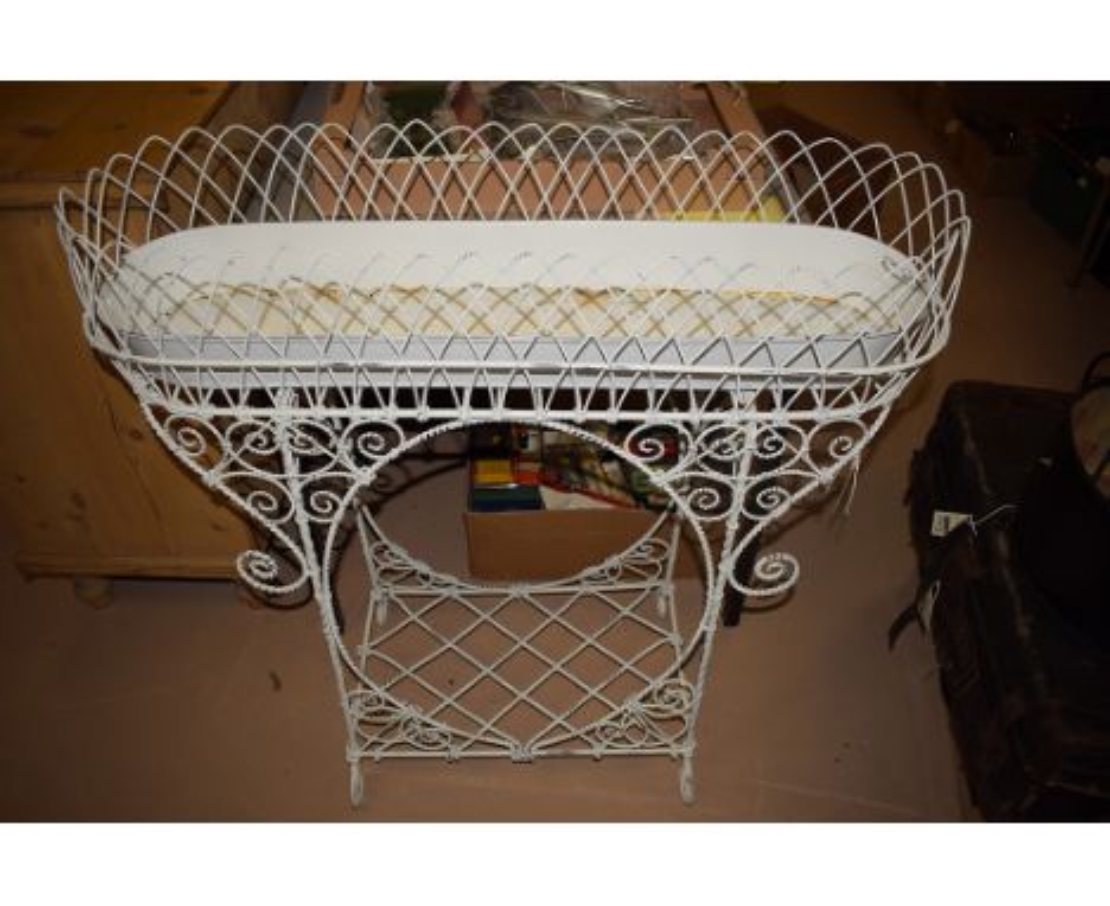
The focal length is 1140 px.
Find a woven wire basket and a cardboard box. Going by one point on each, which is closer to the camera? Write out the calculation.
Woven wire basket: pixel (515, 266), depth ≈ 112.8 cm
Cardboard box: pixel (558, 541), depth ≈ 149.3 cm
Depths: 112.8 < 149.3
Answer: woven wire basket
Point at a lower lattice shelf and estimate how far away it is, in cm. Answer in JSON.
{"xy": [520, 660], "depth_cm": 146.6}
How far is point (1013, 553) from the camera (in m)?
1.285
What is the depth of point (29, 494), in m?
1.368
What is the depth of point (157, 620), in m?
1.509
